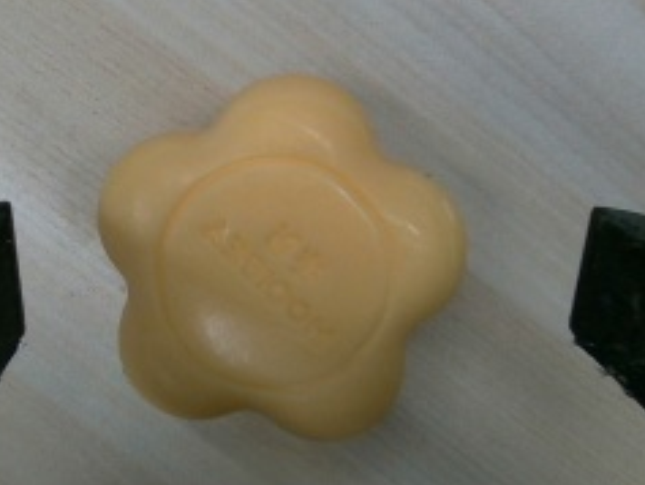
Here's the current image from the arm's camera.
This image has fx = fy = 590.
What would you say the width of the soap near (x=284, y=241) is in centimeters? About 6.1 centimeters.
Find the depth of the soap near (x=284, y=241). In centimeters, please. Depth: 9.6 centimeters.
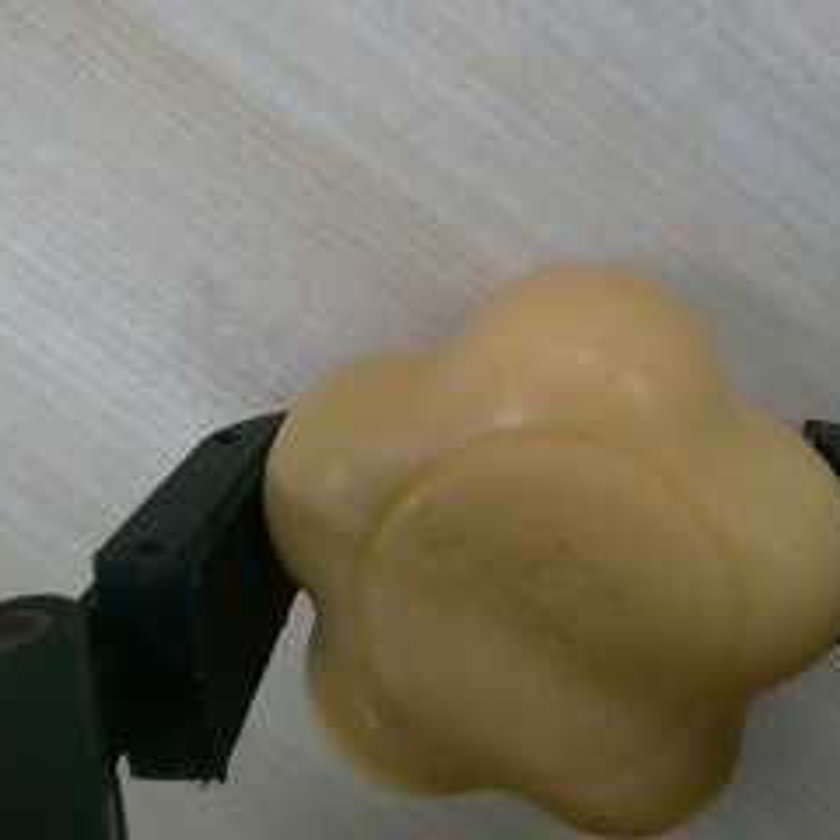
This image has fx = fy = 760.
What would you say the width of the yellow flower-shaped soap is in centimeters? About 5.2 centimeters.
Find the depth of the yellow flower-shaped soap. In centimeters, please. Depth: 6.6 centimeters.
